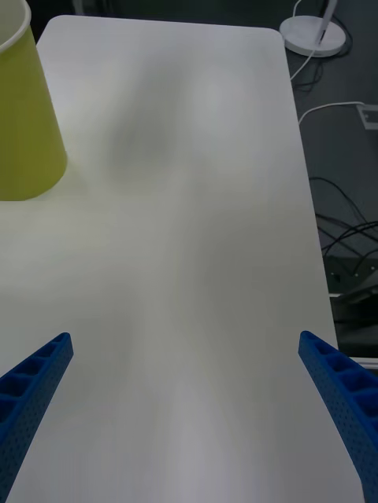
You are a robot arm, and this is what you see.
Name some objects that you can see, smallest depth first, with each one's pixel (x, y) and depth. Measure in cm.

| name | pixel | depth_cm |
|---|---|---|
| yellow-green paper cup | [33, 158] | 45.8 |
| black cable | [353, 231] | 147.7 |
| black cable | [356, 209] | 156.0 |
| black cable | [306, 87] | 203.8 |
| white lamp base | [299, 33] | 219.3 |
| black cable | [339, 21] | 246.9 |

